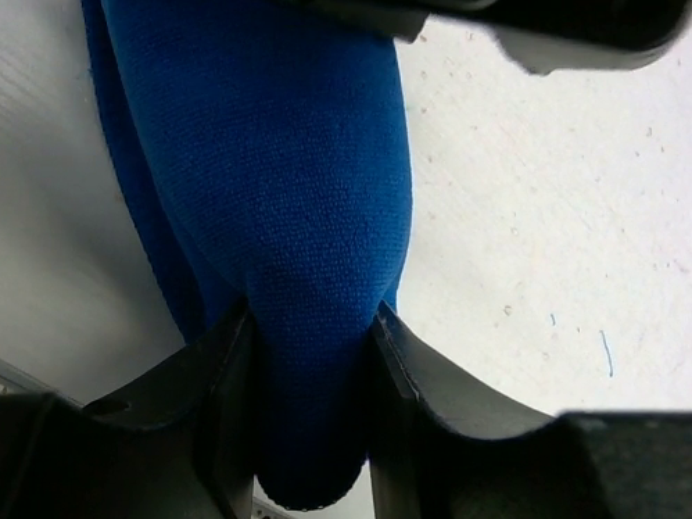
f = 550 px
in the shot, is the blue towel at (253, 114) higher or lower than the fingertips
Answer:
higher
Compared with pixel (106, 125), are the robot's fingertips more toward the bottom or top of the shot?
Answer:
bottom
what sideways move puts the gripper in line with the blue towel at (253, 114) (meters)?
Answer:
left: 0.013
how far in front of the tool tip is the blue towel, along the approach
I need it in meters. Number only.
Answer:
0.018
